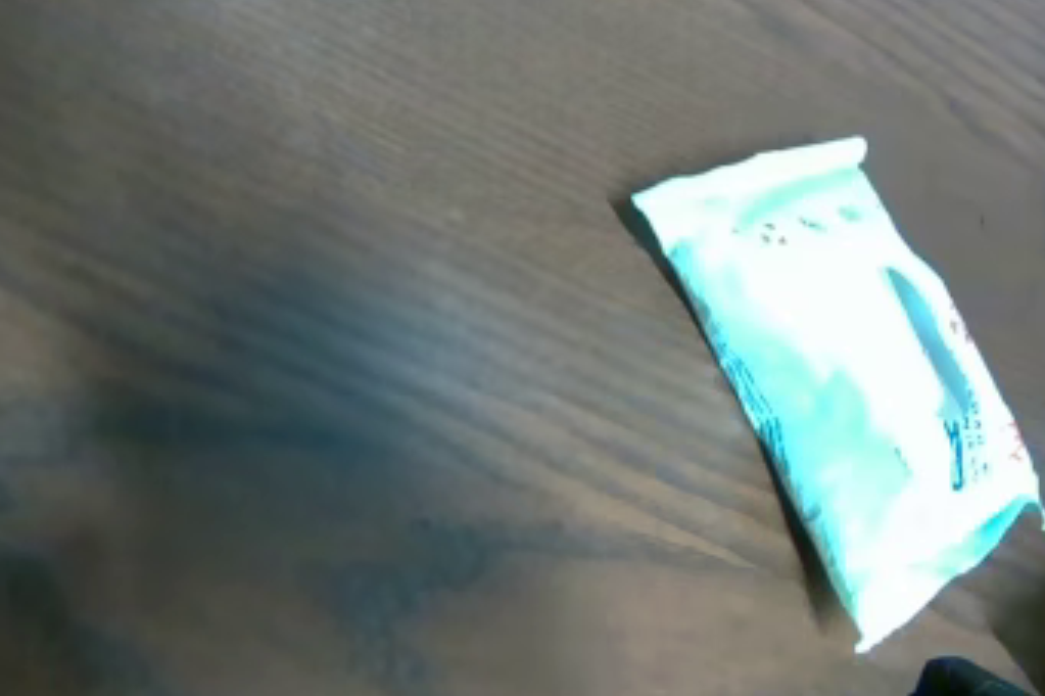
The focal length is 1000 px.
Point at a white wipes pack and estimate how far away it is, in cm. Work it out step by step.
Location: (828, 317)
Edge pixels: (748, 160), (956, 573)
Apparent span = √((956 − 748)² + (573 − 160)²) = 462 px
Actual span ≈ 11.5 cm
Distance from the camera = focal length × actual span ÷ apparent span = 1000 × 11.5 ÷ 462 = 24.9 cm
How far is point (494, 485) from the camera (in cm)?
22.5
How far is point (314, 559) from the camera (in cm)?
20.4
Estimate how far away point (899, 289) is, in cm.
24.7
